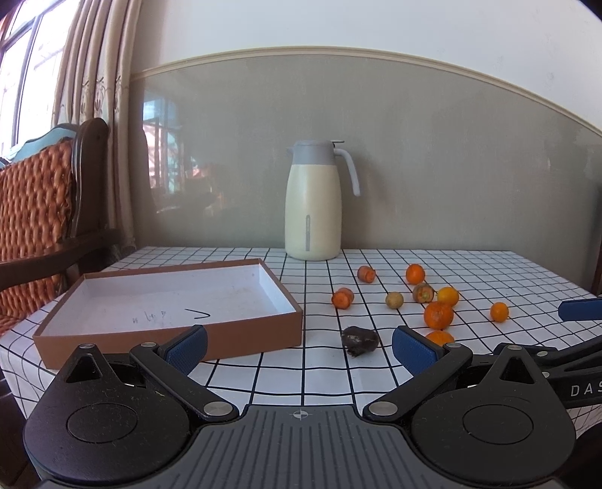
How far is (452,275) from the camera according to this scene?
548 millimetres

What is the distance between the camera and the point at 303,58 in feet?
2.087

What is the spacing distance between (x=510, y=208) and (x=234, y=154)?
877 mm

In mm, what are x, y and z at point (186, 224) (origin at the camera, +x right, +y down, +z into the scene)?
(-336, -107, 777)

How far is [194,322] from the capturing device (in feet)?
1.199

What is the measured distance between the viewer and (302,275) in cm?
55.9

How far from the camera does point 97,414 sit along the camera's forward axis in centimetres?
4.7

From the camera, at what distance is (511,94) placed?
2.026 feet

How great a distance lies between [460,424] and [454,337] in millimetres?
334

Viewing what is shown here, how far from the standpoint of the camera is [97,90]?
1.923 ft

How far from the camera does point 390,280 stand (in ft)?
1.760

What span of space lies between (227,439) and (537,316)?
20.68 inches

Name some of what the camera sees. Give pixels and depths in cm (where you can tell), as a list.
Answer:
- dark shrivelled fruit (360, 340): 29.5 cm
- brown cardboard tray (167, 335)

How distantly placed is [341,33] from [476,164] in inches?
22.09

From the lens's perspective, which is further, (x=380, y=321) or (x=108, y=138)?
(x=108, y=138)

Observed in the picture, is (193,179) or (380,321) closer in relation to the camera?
(380,321)

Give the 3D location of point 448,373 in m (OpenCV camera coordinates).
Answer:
(0.045, 0.035, 0.073)
